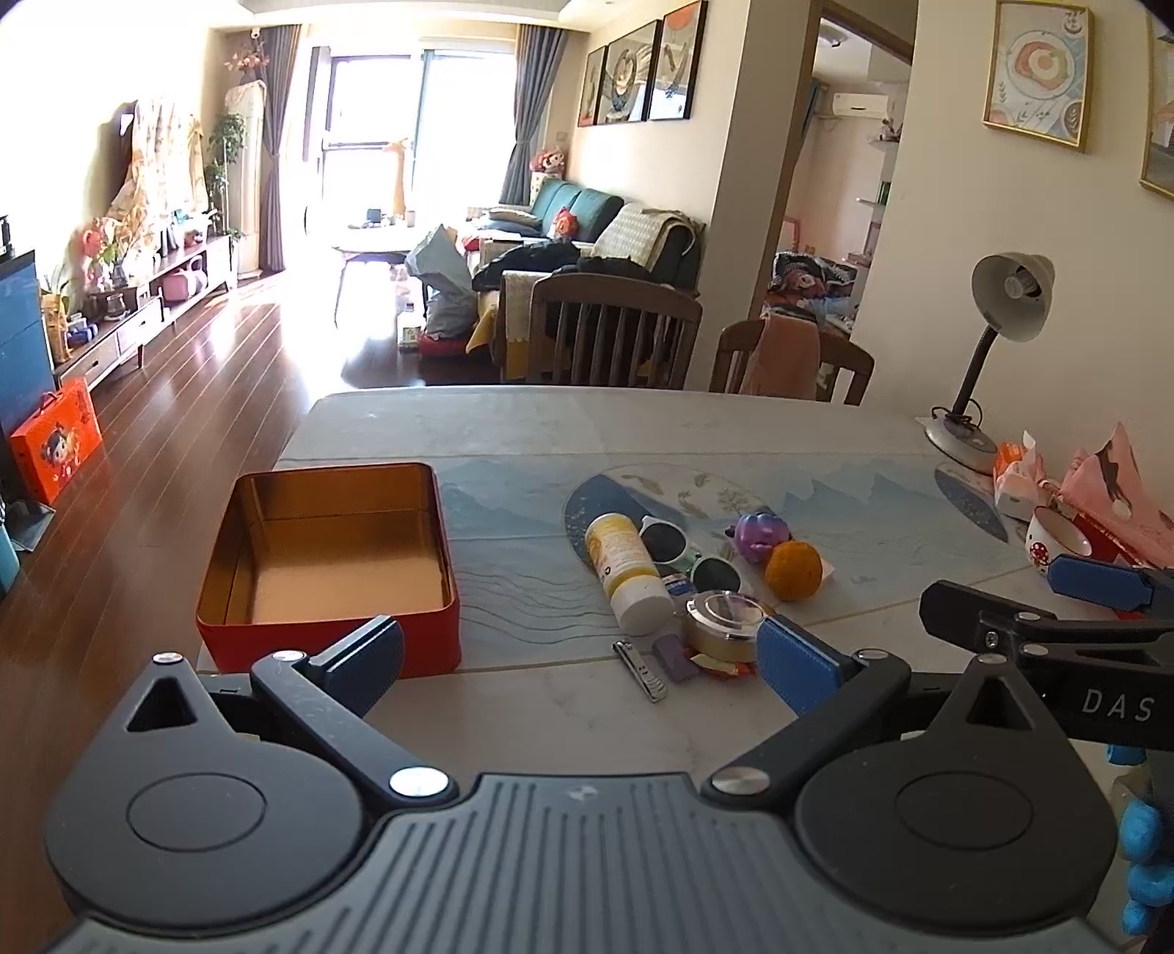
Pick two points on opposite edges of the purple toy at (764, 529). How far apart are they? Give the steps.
Actual size ~ 5.0 cm
Edges: (739, 552), (778, 517)
Size in pixels = sqrt((778 - 739)**2 + (552 - 517)**2) = 52 px
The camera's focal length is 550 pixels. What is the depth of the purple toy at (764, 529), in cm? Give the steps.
Distance = focal length * actual size / size in pixels = 550 * 5.0 / 52 = 52.9 cm
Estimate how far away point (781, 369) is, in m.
1.264
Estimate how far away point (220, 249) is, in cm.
323.0
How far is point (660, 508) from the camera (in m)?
0.575
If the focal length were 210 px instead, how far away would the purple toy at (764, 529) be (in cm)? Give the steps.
Distance = focal length * actual size / size in pixels = 210 * 5.0 / 52 = 20.2 cm
